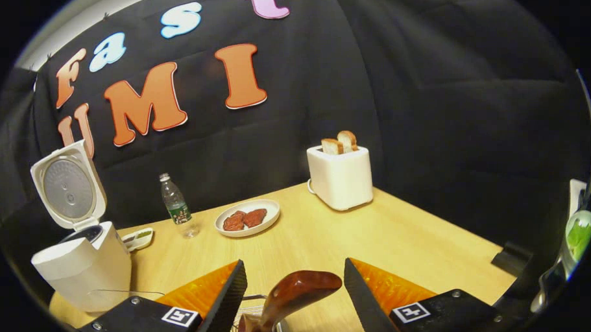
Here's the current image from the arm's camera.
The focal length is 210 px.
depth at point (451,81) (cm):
49.7
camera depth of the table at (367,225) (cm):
42.2
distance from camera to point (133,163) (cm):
67.8
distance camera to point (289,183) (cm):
86.3
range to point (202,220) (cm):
64.9
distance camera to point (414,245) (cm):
31.0
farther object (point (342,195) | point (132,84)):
point (132,84)
